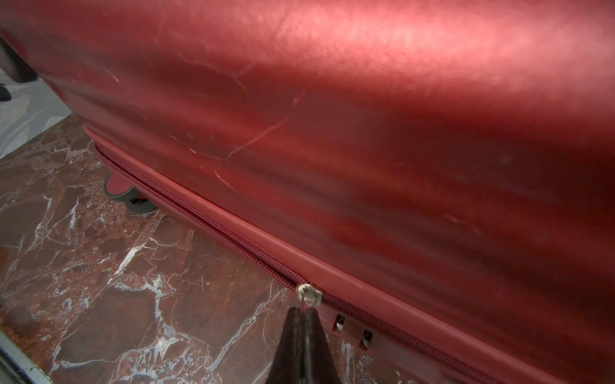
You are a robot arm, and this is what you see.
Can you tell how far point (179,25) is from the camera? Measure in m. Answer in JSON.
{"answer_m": 0.063}
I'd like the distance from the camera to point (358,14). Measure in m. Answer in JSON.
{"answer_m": 0.048}
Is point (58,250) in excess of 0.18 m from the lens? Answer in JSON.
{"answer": true}
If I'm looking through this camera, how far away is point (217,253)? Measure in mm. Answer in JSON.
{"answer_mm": 270}
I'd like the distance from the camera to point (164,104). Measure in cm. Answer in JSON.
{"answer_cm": 8.2}
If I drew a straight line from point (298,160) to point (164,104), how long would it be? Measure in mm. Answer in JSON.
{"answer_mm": 58}
